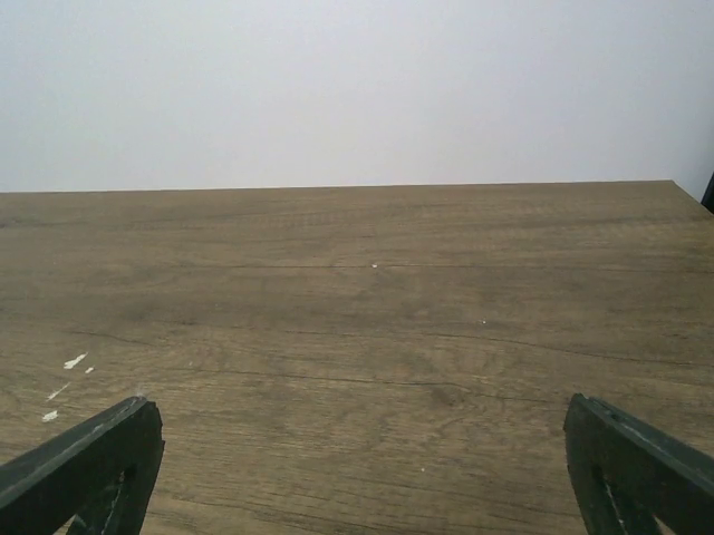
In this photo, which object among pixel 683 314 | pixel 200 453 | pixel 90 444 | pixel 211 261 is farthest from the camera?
pixel 211 261

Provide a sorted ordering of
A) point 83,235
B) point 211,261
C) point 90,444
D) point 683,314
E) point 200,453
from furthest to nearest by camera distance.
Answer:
point 83,235 → point 211,261 → point 683,314 → point 200,453 → point 90,444

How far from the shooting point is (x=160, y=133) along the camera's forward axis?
19.68 inches

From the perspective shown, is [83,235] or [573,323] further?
[83,235]

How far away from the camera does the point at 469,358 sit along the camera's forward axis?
0.880 ft

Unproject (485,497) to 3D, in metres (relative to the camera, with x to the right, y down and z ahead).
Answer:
(0.060, 0.105, 0.196)

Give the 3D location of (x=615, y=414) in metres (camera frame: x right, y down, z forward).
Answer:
(0.049, 0.028, 0.081)

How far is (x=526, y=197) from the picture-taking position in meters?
0.450

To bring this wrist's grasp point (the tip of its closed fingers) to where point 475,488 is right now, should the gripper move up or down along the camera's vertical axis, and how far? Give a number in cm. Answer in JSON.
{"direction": "down", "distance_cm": 6.8}

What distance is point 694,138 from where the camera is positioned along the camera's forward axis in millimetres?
436

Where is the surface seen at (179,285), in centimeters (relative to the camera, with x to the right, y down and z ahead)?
(-14.5, 1.5, 35.7)

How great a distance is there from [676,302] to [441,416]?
0.641 feet

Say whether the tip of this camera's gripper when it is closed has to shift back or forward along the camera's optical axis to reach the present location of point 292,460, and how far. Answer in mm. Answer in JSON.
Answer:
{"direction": "forward", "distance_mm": 123}

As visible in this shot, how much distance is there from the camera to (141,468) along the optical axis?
0.088 metres

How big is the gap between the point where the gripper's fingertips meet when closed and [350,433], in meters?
0.145

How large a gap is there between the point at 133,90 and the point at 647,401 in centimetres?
54.2

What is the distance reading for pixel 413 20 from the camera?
1.332 ft

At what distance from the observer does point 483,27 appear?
0.402 metres

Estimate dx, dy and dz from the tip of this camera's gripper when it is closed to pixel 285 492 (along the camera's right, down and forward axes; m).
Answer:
(-0.035, 0.072, 0.110)

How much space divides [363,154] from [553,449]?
35.9 cm

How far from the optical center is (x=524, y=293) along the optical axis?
0.318 m

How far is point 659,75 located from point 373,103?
27.4 cm

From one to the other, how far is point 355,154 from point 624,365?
33.5cm

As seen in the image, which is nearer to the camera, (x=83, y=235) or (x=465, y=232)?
(x=465, y=232)

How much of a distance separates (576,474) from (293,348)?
21.5 centimetres

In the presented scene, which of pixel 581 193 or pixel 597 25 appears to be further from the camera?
pixel 581 193

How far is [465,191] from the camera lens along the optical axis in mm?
473
